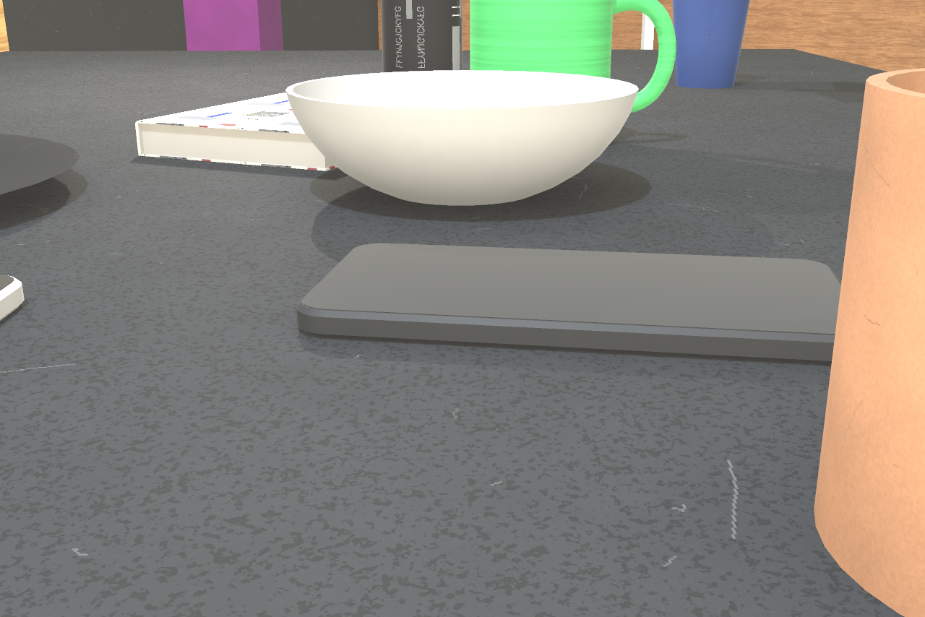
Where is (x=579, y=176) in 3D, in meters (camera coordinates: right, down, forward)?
(0.058, -0.065, 0.498)

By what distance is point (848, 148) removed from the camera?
0.574 meters

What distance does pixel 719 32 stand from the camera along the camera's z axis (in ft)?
2.793

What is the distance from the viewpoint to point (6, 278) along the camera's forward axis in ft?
1.005

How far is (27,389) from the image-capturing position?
0.246 meters

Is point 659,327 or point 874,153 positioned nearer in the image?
point 874,153

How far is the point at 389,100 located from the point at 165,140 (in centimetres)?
13.2

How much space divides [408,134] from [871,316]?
0.257m

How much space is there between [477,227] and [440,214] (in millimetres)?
28

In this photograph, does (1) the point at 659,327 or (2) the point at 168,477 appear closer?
(2) the point at 168,477

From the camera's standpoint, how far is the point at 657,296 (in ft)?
0.941

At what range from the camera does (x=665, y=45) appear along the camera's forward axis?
567mm

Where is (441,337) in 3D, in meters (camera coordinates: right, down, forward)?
(-0.006, 0.008, 0.272)

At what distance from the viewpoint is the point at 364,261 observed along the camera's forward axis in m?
0.323

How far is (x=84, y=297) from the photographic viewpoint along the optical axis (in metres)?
0.315

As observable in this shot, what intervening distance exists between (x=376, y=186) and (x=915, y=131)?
1.009ft

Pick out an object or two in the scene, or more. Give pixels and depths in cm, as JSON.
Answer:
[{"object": "bowl", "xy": [462, 137], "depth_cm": 38.7}]

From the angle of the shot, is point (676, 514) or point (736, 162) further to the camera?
point (736, 162)
